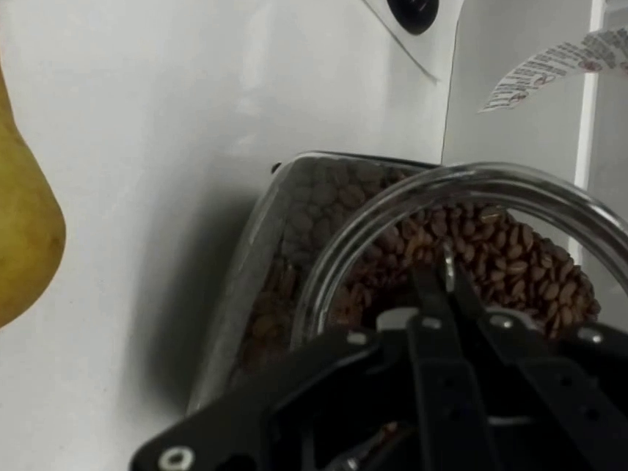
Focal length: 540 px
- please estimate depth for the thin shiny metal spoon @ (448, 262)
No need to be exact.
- 16cm
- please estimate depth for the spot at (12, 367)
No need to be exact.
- 21cm
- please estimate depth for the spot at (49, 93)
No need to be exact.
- 22cm
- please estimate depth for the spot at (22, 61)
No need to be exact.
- 21cm
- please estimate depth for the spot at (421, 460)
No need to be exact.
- 8cm
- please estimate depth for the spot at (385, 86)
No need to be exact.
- 36cm
